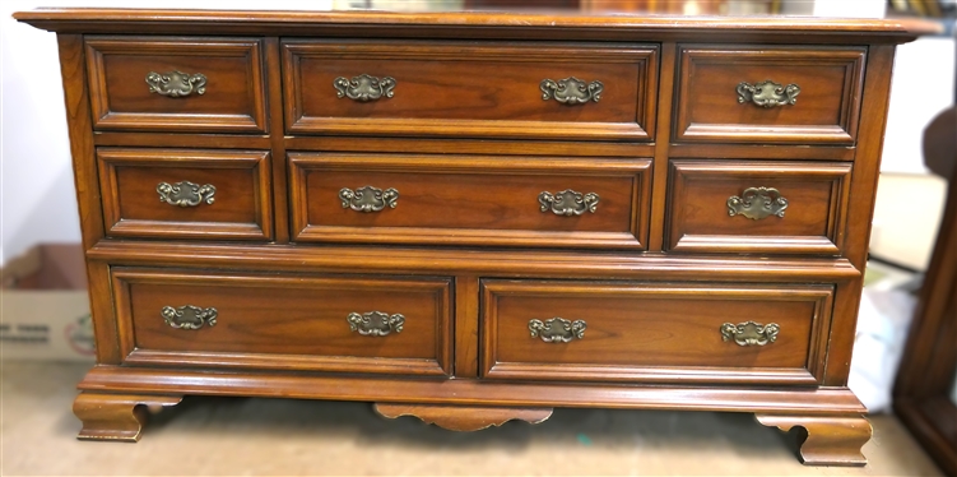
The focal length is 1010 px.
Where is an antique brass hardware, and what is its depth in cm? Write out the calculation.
Pixel: (365, 87)
Edges: (333, 86), (394, 87)
Apparent size = √((394 − 333)² + (87 − 86)²) = 61 px
Real size ≈ 11.1 cm
Distance = focal length × real size / apparent size = 1010 × 11.1 / 61 = 183.8 cm
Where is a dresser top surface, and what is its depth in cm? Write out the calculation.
Pixel: (473, 21)
Edges: (14, 14), (938, 27)
Apparent size = √((938 − 14)² + (27 − 14)²) = 924 px
Real size ≈ 162.2 cm
Distance = focal length × real size / apparent size = 1010 × 162.2 / 924 = 177.3 cm
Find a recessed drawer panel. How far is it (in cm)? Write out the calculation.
Pixel: (472, 88)
Edges: (286, 86), (655, 91)
Apparent size = √((655 − 286)² + (91 − 86)²) = 369 px
Real size ≈ 66.9 cm
Distance = focal length × real size / apparent size = 1010 × 66.9 / 369 = 183.1 cm
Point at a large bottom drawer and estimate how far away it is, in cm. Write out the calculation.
Pixel: (654, 330)
Edges: (483, 330), (827, 330)
Apparent size = 827 − 483 = 344 px
Real size ≈ 65.9 cm
Distance = focal length × real size / apparent size = 1010 × 65.9 / 344 = 193.5 cm
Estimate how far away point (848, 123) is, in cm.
180.6
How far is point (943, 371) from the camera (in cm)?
215.2
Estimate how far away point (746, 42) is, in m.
1.769
